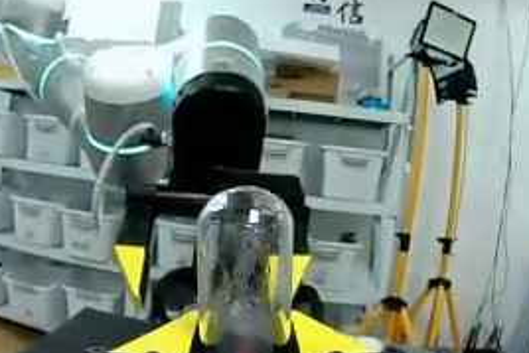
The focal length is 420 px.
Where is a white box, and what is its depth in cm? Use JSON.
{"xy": [350, 168], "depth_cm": 178.8}
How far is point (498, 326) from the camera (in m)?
2.15
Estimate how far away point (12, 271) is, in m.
1.97
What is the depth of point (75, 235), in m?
1.82
